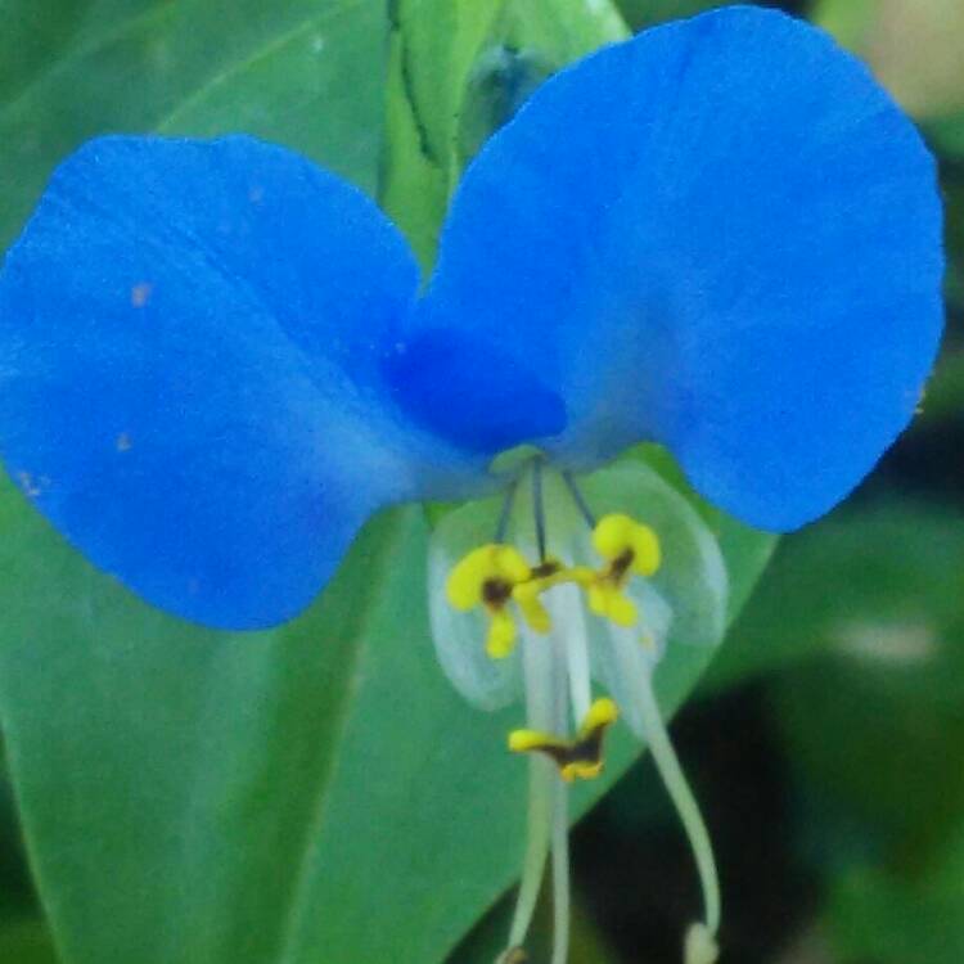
Input: I'd like to know the width of the blue petal located at (707,258). [cm]
Output: 1.2 cm
Input: What depth does the camera see the white stamen located at (535,782) at (cm)?
Output: 7.6 cm
Input: How far is the blue petal located at (707,258) from me, looking through this camera (cm)?
Output: 6.9 cm
